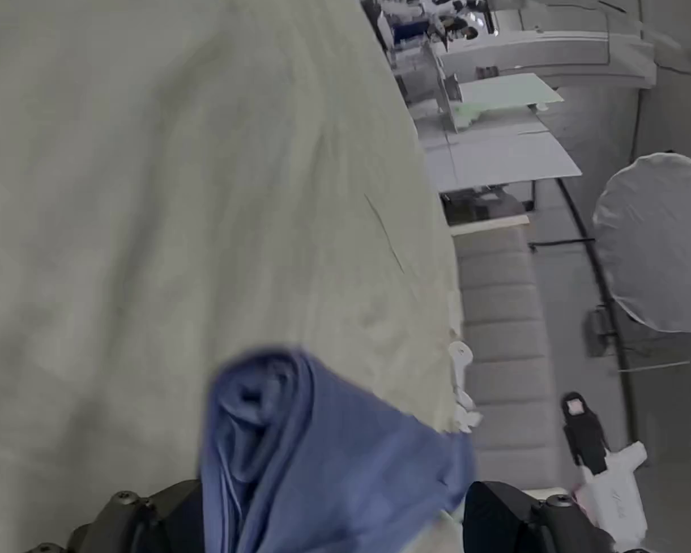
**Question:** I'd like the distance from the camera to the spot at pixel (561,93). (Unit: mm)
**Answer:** About 4961 mm.

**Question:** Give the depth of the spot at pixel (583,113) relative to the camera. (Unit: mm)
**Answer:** About 5193 mm.

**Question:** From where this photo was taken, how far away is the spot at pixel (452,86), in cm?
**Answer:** About 331.2 cm.

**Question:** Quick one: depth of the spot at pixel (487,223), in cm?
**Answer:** About 142.7 cm.

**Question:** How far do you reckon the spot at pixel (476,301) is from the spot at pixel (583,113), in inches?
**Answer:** About 278.7 in.

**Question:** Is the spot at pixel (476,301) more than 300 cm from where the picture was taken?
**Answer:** No.

